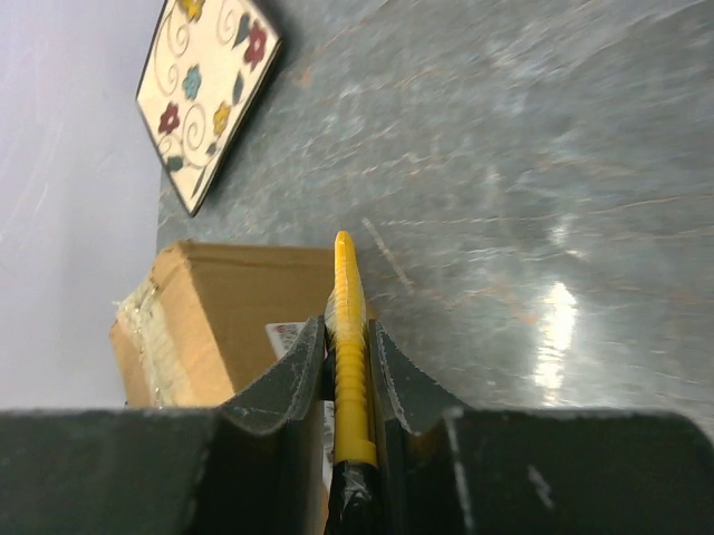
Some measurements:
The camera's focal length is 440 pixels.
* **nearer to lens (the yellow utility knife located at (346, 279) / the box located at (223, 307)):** yellow utility knife
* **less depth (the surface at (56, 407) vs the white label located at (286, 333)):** white label located at (286, 333)
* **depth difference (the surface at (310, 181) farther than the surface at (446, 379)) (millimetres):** 81
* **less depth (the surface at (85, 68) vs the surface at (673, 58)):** surface at (673, 58)
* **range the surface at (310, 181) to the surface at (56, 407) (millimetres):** 504
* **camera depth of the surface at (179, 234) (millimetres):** 517
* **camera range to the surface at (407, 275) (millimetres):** 295
